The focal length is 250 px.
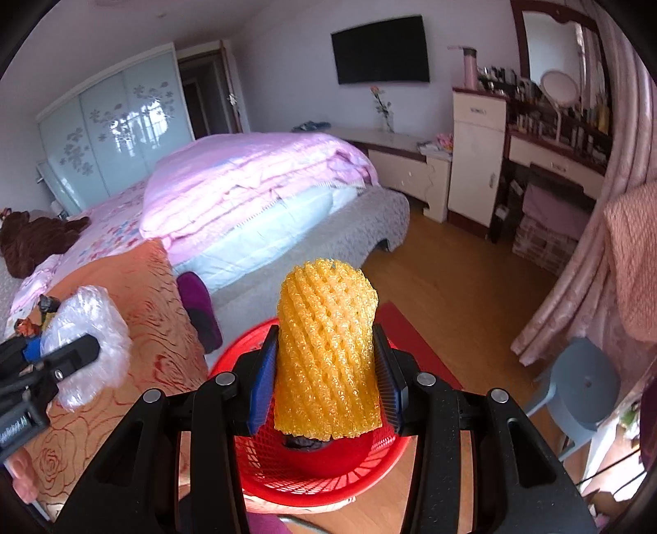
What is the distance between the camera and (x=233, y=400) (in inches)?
2.68

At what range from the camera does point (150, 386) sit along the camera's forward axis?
170 mm

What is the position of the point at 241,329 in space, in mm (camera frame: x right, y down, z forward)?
(-279, 193, 788)

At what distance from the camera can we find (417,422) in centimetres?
6.1

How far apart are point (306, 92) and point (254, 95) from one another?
1.34m

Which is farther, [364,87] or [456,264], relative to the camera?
[364,87]

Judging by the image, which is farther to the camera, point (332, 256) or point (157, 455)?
point (332, 256)

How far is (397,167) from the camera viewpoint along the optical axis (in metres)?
1.41

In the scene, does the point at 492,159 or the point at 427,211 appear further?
the point at 427,211

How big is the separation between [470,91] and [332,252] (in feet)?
3.24

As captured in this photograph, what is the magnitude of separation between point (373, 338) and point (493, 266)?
1.21m

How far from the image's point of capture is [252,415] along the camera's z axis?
0.209 ft

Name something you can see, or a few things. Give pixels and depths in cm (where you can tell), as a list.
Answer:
- wood floor [452,296]: 94.1 cm
- yellow foam fruit net [326,353]

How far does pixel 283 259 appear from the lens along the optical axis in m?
0.85

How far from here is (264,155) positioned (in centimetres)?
78.1

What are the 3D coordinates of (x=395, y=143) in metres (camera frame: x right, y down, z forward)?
(0.438, -0.800, 1.414)

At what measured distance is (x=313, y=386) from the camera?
8.3cm

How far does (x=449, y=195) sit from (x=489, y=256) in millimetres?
412
